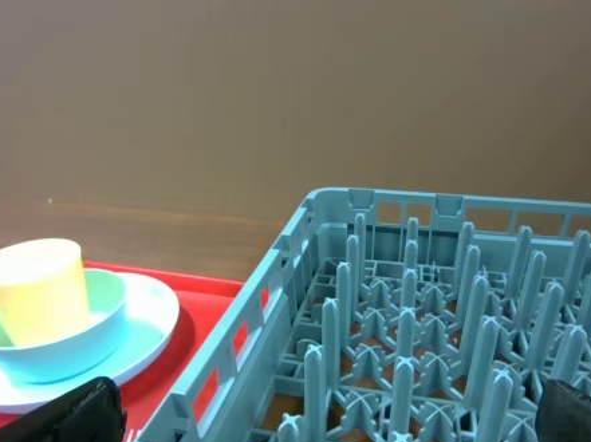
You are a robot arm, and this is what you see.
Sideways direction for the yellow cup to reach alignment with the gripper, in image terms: right.
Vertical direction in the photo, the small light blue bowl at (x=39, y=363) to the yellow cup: up.
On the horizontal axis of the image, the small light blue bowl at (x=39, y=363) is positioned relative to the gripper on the left.
